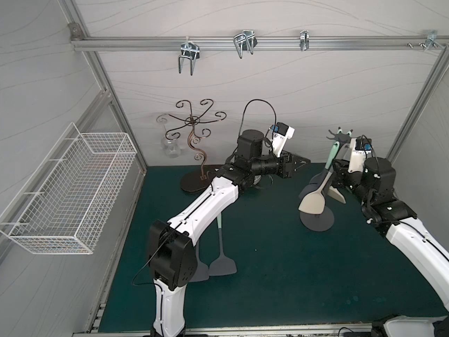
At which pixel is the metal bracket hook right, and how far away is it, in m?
(432, 36), 0.780 m
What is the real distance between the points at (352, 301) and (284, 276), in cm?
23.6
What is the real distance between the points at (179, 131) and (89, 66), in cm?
36.9
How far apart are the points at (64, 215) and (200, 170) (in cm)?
55.0
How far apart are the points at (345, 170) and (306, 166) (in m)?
0.112
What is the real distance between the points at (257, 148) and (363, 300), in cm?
61.5
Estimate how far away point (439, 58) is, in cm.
88.1
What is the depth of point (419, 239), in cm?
50.5
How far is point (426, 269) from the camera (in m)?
0.481
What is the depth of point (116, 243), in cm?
101.9
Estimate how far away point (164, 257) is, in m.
0.528
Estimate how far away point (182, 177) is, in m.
1.154
